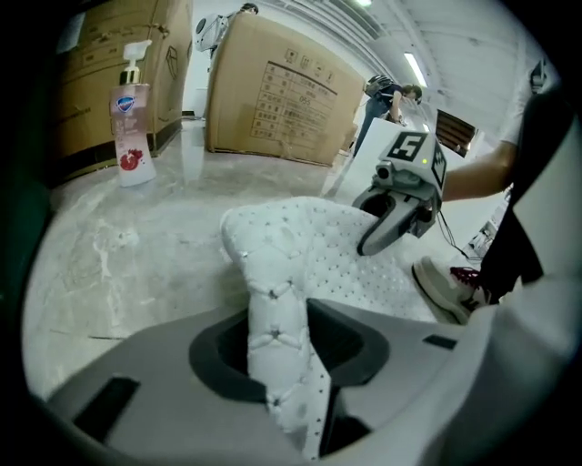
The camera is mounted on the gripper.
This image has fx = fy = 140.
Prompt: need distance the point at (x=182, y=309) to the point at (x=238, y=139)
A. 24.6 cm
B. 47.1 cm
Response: B. 47.1 cm

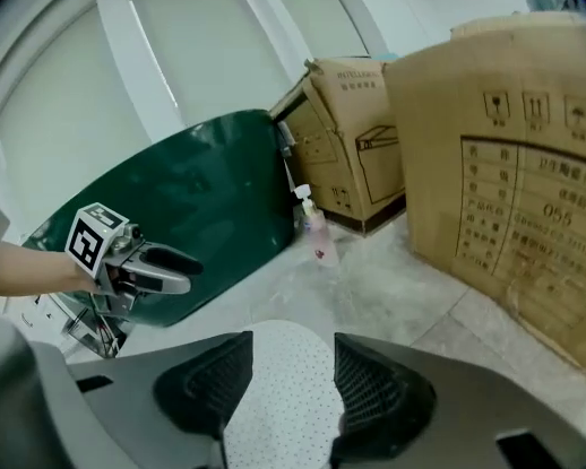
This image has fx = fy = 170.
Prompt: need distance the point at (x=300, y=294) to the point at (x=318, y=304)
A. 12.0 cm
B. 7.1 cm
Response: B. 7.1 cm

